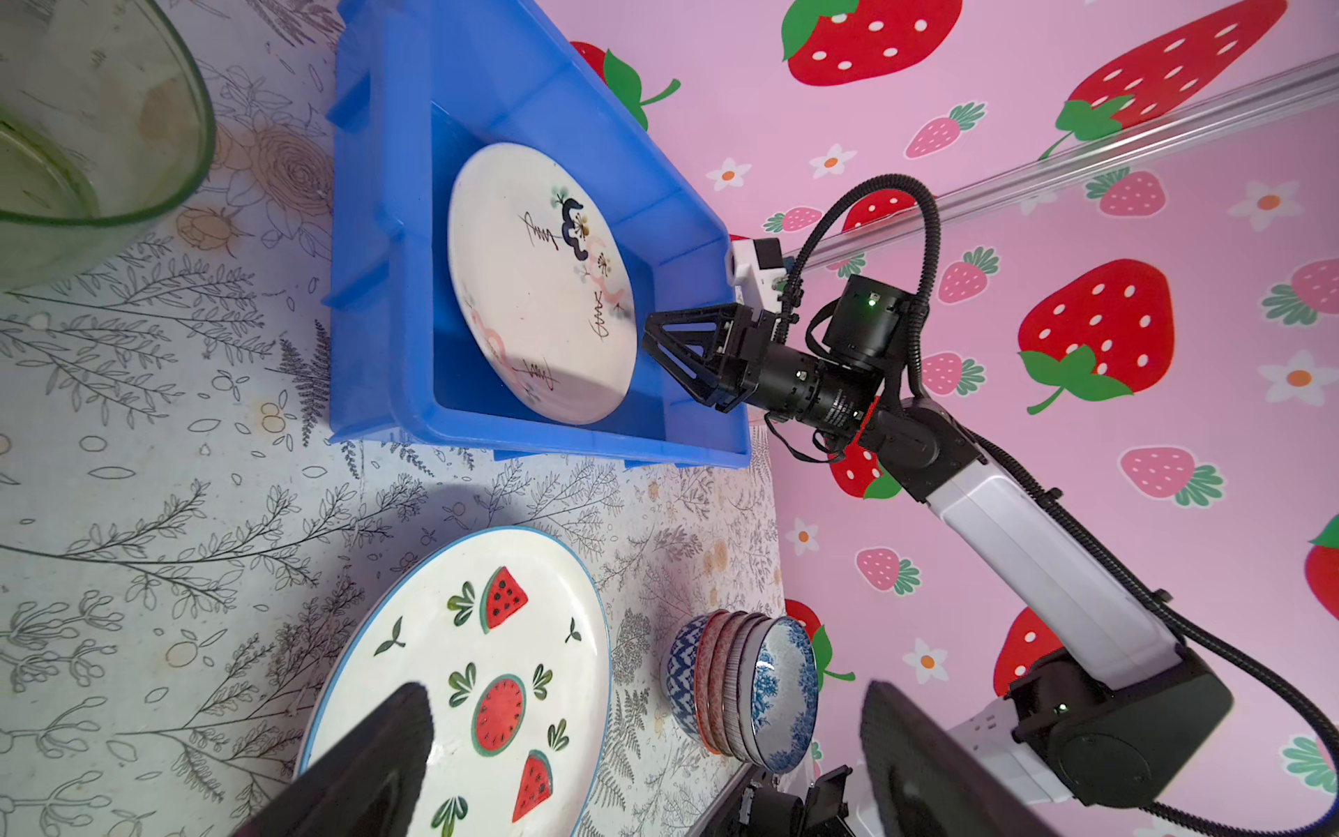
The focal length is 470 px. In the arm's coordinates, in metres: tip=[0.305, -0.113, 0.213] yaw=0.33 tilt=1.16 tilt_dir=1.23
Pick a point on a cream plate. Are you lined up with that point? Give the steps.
Cream plate: at (509, 582)
Spot straight below the gripper: (253, 662)
Offset right in the image ≈ 0.117 m
Offset up in the image ≈ 0.036 m
Image right, in the arm's axes = (cos(yaw), sin(yaw)) = (cos(0.33), sin(0.33)) = (0.946, 0.324)
Image up, in the arm's axes = (-sin(yaw), cos(yaw)) = (-0.324, 0.946)
Move = offset right × image right + offset up × image up = 0.117 × (0.946, 0.324) + 0.036 × (-0.324, 0.946) = (0.099, 0.072) m
Goal = tip + move = (0.305, -0.113) + (0.099, 0.072) = (0.404, -0.041) m
Distance to move = √(0.099² + 0.072²) = 0.122 m
Lined up (within 0.02 m)? 0.122 ≥ 0.02, so no
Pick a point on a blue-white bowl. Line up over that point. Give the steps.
Blue-white bowl: at (783, 707)
Spot straight below the gripper: (253, 662)
Offset right in the image ≈ 0.401 m
Offset up in the image ≈ -0.061 m
Image right, in the arm's axes = (cos(yaw), sin(yaw)) = (cos(0.33), sin(0.33)) = (0.946, 0.324)
Image up, in the arm's axes = (-sin(yaw), cos(yaw)) = (-0.324, 0.946)
Move = offset right × image right + offset up × image up = 0.401 × (0.946, 0.324) + (-0.061) × (-0.324, 0.946) = (0.399, 0.072) m
Goal = tip + move = (0.305, -0.113) + (0.399, 0.072) = (0.704, -0.041) m
Distance to move = √(0.399² + 0.072²) = 0.405 m
Already lined up (within 0.02 m)? 0.405 ≥ 0.02, so no
